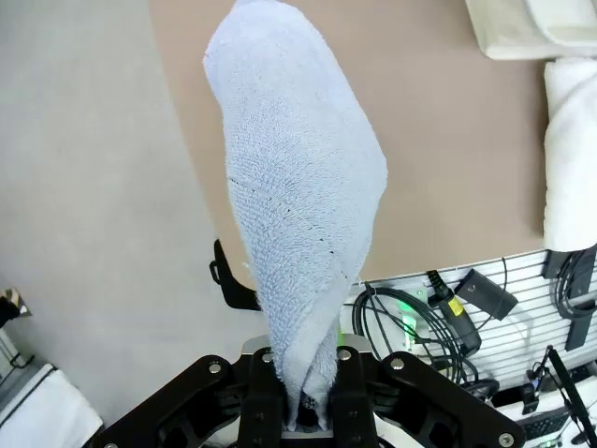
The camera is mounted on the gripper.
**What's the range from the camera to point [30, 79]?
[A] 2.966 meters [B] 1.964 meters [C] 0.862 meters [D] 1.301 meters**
[D] 1.301 meters

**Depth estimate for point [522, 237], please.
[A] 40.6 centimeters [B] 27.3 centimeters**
[A] 40.6 centimeters

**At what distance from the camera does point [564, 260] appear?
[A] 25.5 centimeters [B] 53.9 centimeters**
[B] 53.9 centimeters

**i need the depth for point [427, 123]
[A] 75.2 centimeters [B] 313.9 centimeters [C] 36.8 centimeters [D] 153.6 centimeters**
[C] 36.8 centimeters

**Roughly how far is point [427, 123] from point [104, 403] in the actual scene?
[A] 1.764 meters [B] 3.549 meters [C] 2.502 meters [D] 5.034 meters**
[B] 3.549 meters

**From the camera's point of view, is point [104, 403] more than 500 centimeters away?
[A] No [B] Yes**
[A] No

